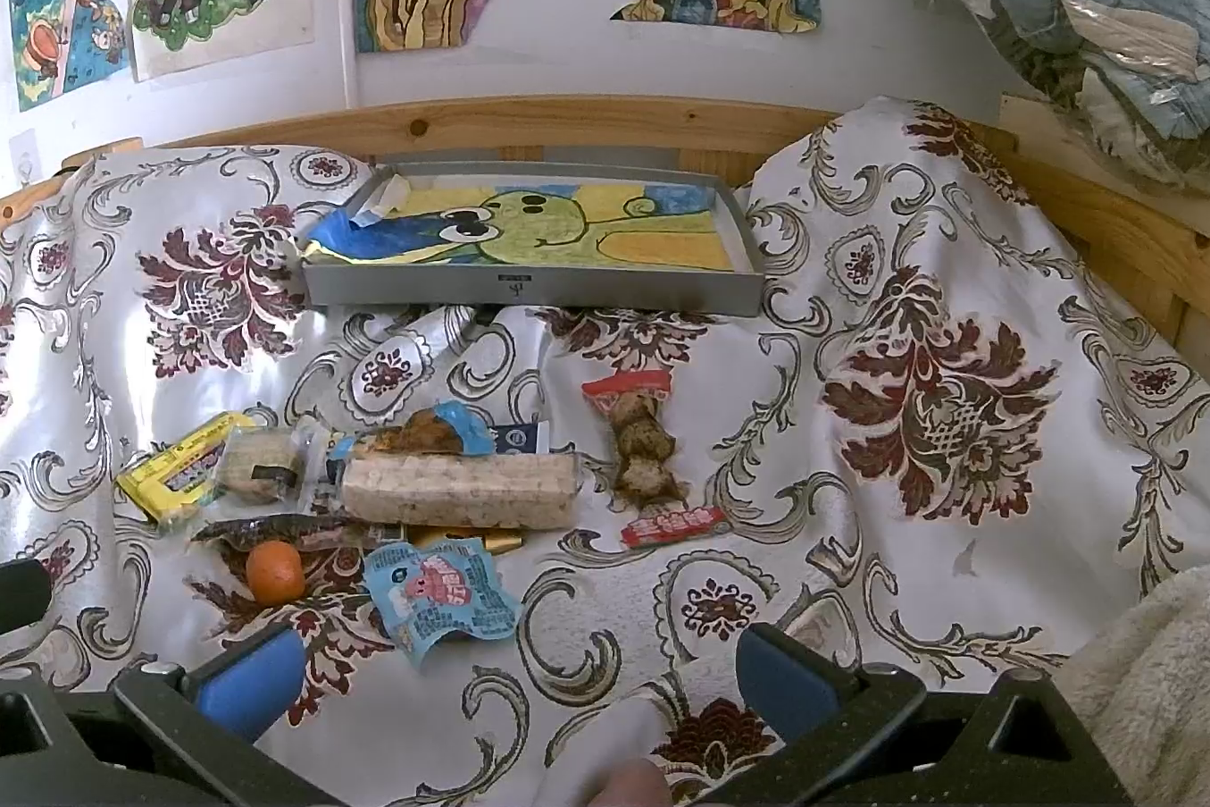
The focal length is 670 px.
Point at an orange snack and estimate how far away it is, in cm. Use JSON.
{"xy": [271, 568], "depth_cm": 33.3}
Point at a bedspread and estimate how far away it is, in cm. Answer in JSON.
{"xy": [951, 459], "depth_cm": 31.4}
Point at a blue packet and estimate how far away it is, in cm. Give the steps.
Pixel: (446, 588)
Edge pixels: (380, 613), (496, 574)
Span in the image = sqrt((496 - 380)^2 + (613 - 574)^2) = 122 px
Actual span: about 6.1 cm
Distance = focal length * actual span / span in the image = 670 * 6.1 / 122 = 33.5 cm
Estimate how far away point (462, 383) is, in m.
0.445
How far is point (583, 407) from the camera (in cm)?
44.9
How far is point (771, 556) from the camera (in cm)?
32.4
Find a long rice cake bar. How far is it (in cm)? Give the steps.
Pixel: (510, 491)
Edge pixels: (341, 490), (576, 491)
Span in the image = sqrt((576 - 341)^2 + (491 - 490)^2) = 235 px
Actual span: about 12.8 cm
Distance = focal length * actual span / span in the image = 670 * 12.8 / 235 = 36.5 cm
